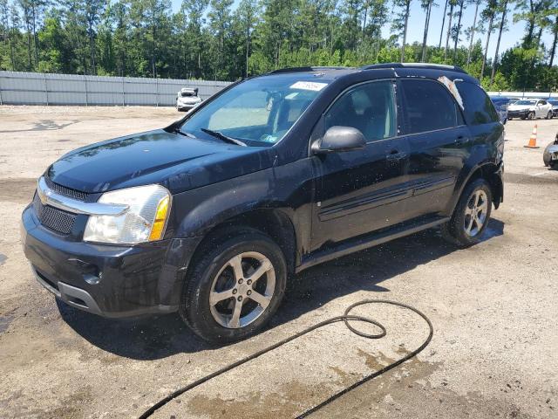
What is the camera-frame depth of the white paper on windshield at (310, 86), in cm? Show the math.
Edge pixels: (291, 85), (324, 87)
True span across the view ≈ 26.7 cm
Span in pixels = √((324 - 291)² + (87 - 85)²) = 33 px
Focal length ≈ 480 px
Depth = focal length · true span / span in pixels = 480 · 26.7 / 33 = 388.4 cm
